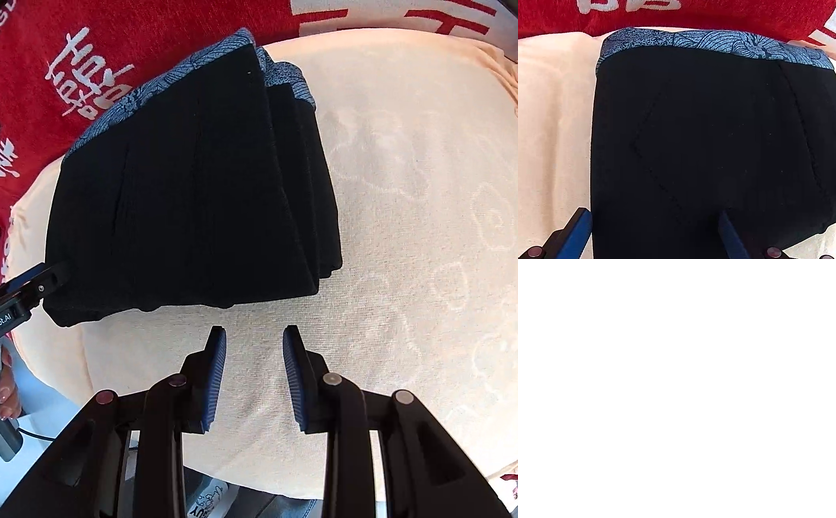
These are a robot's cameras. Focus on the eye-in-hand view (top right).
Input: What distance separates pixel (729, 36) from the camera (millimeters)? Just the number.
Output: 169
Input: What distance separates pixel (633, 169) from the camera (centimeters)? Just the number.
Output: 11.5
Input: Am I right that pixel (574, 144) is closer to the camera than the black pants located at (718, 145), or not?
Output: no
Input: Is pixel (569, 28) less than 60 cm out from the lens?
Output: yes
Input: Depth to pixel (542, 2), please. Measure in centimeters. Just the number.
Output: 17.9
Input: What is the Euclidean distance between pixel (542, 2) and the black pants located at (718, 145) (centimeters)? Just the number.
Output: 26.3
